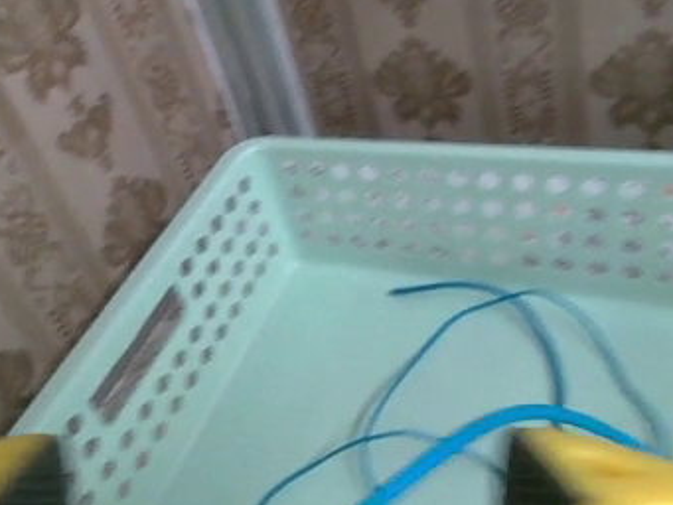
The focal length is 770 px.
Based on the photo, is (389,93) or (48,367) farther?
(389,93)

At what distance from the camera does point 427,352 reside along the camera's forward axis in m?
0.372

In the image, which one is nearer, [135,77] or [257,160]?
[257,160]

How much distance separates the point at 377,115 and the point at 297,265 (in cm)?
16.5

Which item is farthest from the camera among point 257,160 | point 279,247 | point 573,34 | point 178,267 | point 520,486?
point 573,34

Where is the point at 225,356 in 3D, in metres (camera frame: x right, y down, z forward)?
(-0.055, 0.051, 0.382)

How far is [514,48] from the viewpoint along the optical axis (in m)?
0.471

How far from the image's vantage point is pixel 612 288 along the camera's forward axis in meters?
0.366

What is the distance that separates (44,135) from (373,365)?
20.8cm

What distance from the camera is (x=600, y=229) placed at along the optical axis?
1.144 ft

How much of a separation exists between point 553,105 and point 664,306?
175 mm

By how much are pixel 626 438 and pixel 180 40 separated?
13.60 inches

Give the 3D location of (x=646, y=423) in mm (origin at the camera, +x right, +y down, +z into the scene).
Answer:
(122, 67, 322)

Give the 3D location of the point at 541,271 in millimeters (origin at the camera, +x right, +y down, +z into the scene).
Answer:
(96, 8, 376)

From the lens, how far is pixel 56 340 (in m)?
0.417

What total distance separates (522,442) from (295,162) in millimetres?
311

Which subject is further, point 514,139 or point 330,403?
point 514,139

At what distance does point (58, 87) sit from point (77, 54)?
0.078 ft

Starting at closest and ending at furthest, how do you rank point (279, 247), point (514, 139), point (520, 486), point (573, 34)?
point (520, 486)
point (279, 247)
point (573, 34)
point (514, 139)

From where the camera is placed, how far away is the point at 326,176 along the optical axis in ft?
1.280

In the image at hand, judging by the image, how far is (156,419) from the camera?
34.1 centimetres

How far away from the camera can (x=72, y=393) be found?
0.297 m

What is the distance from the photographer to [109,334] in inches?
12.34
